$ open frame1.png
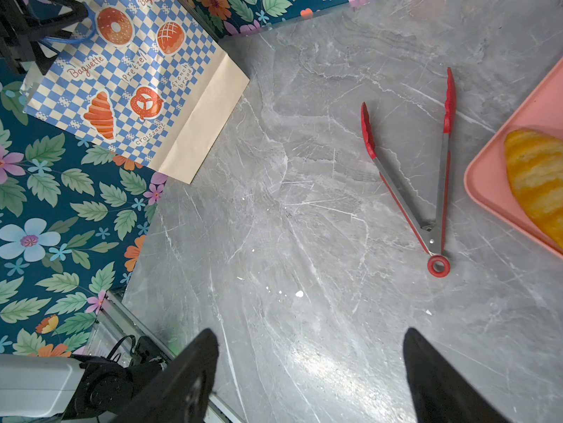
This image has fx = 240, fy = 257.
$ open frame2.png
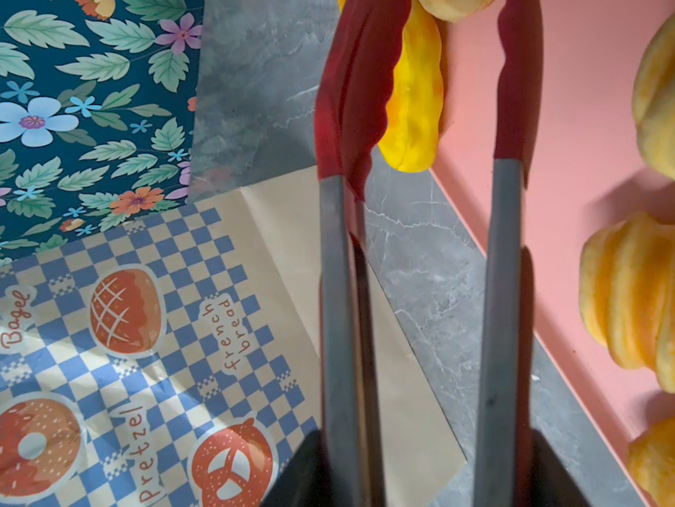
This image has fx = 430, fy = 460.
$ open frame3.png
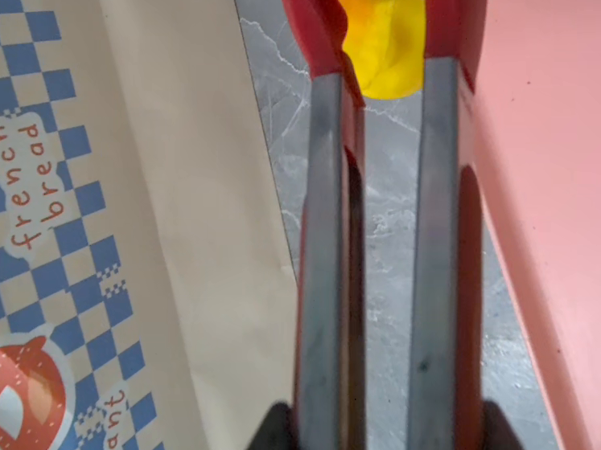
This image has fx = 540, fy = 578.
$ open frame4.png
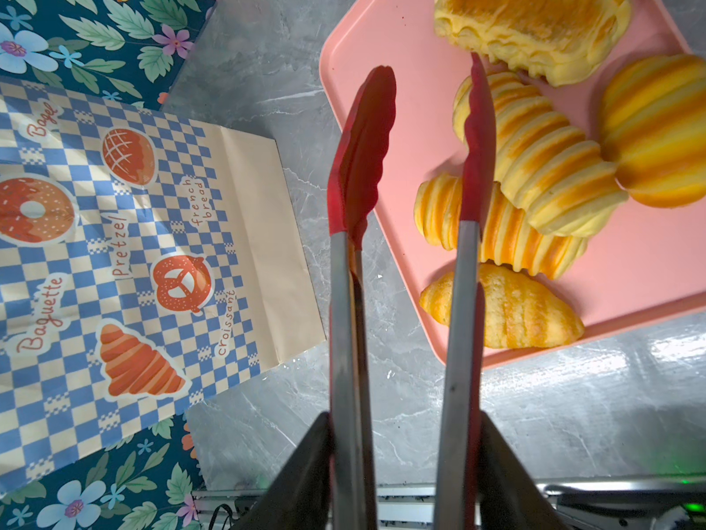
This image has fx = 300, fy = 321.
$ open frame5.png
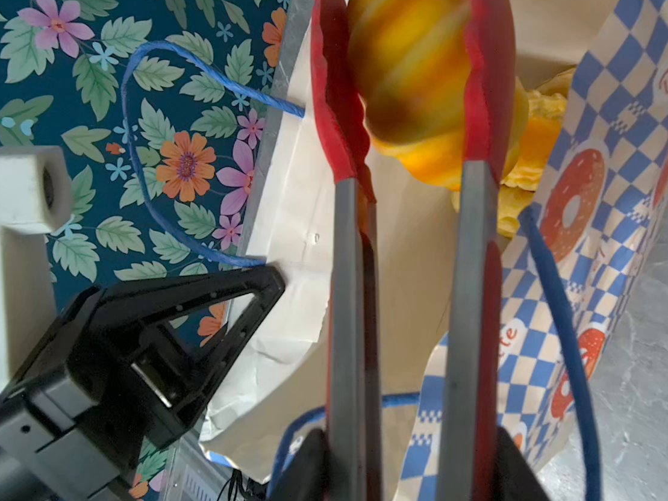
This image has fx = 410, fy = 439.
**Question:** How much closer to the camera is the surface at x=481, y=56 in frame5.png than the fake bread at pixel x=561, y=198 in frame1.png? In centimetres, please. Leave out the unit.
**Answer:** 8.9

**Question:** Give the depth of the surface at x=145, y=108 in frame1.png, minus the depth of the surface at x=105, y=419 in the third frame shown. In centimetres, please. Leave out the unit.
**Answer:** 20.4

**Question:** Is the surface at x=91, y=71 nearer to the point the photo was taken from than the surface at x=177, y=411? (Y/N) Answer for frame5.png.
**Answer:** N.

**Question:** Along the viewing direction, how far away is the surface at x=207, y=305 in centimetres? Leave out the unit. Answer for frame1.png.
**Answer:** 47.1

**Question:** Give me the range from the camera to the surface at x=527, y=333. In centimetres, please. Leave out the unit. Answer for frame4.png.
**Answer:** 22.0

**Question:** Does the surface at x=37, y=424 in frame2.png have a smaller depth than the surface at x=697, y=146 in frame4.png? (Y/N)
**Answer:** N.

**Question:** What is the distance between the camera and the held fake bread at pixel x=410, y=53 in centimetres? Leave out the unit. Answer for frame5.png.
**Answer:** 11.7

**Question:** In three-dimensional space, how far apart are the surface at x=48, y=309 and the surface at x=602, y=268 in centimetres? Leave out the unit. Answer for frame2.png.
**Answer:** 29.8

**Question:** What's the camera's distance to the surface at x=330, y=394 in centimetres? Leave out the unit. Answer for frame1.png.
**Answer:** 30.7

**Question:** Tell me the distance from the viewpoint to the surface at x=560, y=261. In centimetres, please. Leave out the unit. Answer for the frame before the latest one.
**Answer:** 19.9

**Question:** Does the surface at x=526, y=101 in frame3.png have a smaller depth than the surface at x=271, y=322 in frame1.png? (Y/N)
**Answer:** Y.

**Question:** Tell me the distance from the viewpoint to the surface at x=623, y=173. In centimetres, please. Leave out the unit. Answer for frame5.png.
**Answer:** 14.4

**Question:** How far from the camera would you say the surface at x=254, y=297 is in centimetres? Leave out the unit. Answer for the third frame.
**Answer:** 32.5

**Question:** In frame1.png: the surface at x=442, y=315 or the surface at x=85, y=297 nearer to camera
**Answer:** surface at x=442, y=315

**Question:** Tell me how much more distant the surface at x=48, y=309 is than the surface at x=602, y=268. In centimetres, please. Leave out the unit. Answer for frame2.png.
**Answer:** 12.5

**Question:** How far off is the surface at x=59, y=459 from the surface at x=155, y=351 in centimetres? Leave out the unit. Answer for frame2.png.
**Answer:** 6.4

